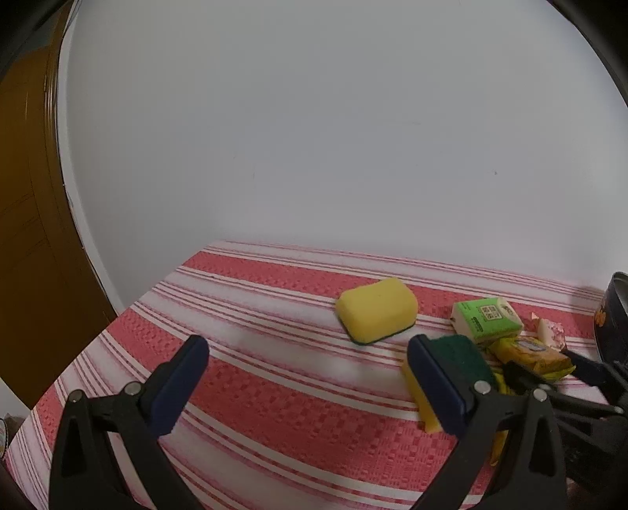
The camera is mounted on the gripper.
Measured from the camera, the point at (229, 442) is 0.13 m away.
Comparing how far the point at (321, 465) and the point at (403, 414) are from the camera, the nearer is the point at (321, 465).
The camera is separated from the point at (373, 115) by 0.26 m.
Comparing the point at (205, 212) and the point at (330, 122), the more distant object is the point at (205, 212).
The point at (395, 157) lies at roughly 0.28 m from the camera.
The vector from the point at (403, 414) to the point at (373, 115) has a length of 0.32 m.
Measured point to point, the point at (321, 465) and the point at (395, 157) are 0.33 m apart.
